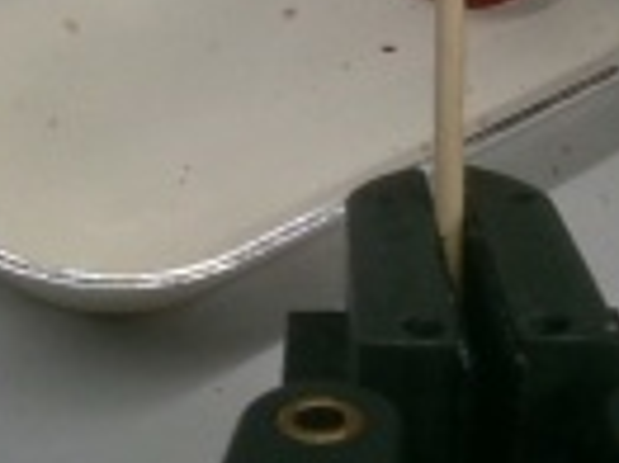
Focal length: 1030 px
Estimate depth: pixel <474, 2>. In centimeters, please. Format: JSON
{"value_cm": 18.6}

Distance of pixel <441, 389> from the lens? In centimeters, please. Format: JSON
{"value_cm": 7.5}

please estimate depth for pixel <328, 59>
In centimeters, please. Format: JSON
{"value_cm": 17.3}

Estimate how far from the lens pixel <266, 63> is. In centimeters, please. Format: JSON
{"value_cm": 17.0}

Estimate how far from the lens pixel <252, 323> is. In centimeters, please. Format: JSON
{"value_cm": 14.4}

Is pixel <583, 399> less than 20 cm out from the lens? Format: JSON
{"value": true}

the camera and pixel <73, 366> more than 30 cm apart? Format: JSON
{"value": false}

